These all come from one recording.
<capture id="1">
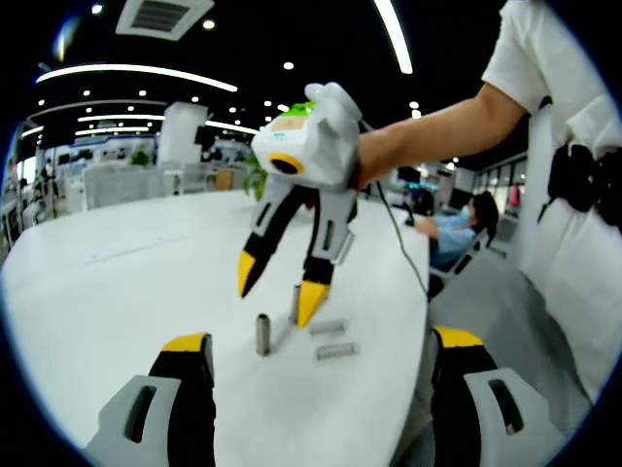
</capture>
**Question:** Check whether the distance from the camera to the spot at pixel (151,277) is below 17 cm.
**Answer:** No.

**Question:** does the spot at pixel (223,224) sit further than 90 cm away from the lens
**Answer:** No.

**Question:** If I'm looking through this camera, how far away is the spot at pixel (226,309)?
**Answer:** 26.4 cm.

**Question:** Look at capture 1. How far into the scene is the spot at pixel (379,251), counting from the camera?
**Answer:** 61.3 cm.

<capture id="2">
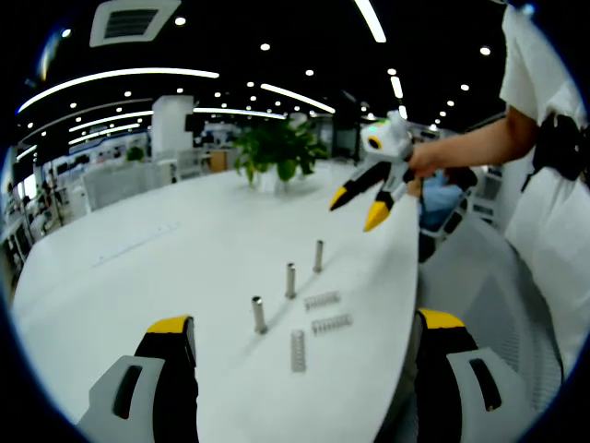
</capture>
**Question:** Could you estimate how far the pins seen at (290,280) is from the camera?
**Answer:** 26.2 cm.

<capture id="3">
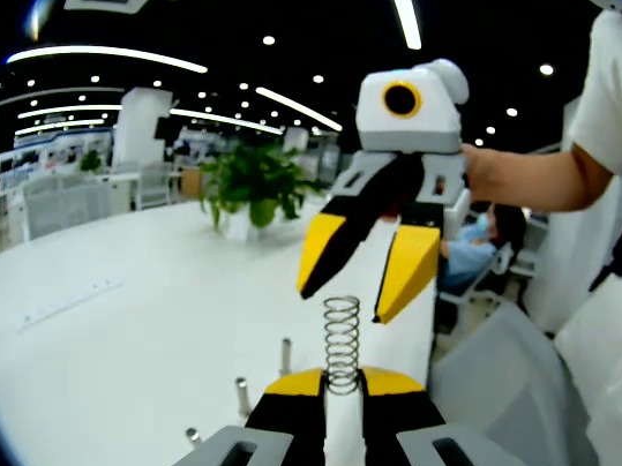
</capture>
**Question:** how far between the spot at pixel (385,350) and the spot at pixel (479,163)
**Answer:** 29.9 cm.

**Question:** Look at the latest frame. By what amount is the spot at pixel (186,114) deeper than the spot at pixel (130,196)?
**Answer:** 276.4 cm.

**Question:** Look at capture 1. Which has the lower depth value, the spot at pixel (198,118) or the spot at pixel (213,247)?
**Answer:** The spot at pixel (213,247).

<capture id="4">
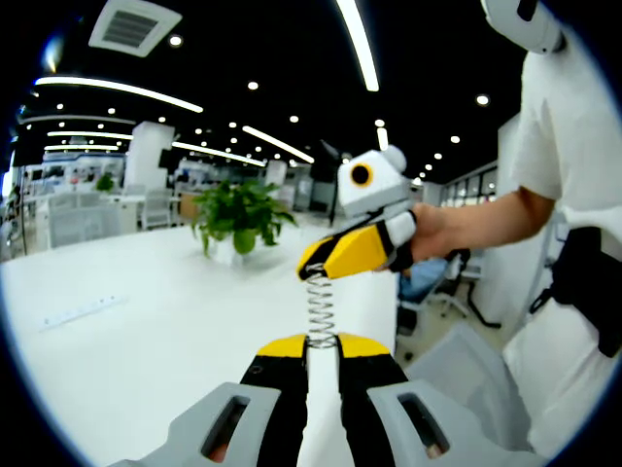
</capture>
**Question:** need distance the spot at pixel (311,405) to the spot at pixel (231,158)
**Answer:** 649.3 cm.

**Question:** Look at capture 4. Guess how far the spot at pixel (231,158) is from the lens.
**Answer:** 554.4 cm.

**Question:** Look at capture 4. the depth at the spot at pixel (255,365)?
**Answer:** 7.2 cm.

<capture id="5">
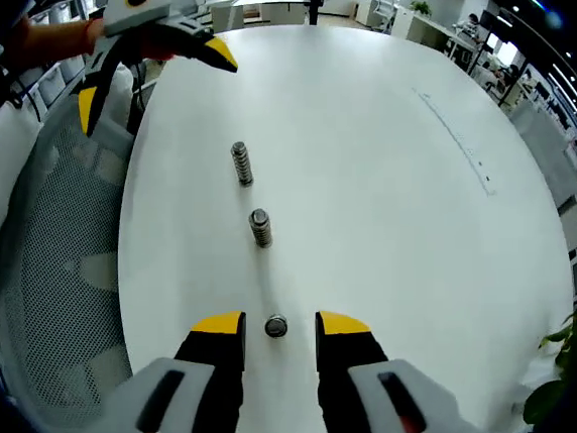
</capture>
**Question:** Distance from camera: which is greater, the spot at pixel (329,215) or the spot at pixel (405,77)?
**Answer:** The spot at pixel (405,77).

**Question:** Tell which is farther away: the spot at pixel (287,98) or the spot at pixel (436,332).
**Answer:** The spot at pixel (287,98).

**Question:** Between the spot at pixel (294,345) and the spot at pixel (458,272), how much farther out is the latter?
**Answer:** 2.8 cm.

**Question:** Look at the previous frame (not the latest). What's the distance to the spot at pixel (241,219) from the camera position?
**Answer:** 60.0 cm.

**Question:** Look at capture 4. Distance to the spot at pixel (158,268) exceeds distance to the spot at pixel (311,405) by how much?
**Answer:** 28.1 cm.

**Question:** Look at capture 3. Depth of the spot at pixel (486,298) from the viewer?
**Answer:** 209.1 cm.

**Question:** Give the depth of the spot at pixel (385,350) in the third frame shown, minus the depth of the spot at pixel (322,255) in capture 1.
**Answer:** 16.5 cm.

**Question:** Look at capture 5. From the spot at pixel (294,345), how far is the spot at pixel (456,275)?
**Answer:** 21.1 cm.

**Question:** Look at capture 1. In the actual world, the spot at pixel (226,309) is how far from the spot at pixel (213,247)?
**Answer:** 22.6 cm.

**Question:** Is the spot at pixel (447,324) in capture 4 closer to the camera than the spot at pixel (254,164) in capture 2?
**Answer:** No.

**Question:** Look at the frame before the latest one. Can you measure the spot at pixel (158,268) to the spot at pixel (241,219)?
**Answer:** 32.8 cm.

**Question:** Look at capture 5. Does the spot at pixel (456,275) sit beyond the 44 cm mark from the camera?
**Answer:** No.

